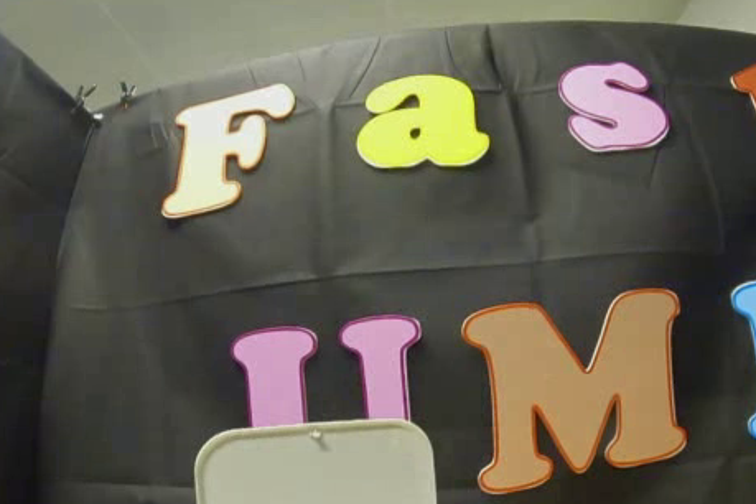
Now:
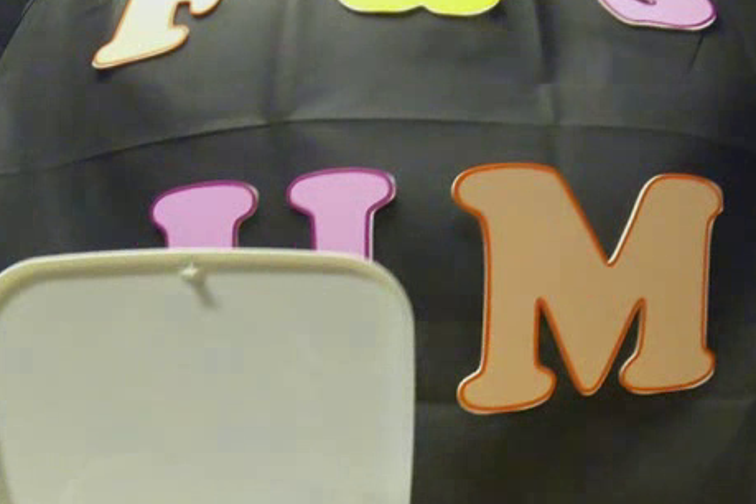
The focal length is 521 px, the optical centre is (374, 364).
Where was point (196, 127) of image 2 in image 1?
[261, 279]
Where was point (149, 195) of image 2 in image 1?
[228, 336]
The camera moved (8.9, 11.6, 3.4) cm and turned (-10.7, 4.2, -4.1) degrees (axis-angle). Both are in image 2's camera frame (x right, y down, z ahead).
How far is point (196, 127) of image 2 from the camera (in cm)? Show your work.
Same point in image 1: (261, 279)
Lens distortion: too large to triangulate
Depth ≈ 74.3 cm
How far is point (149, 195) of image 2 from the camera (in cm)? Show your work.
Same point in image 1: (228, 336)
Lens distortion: too large to triangulate
Depth ≈ 77.9 cm
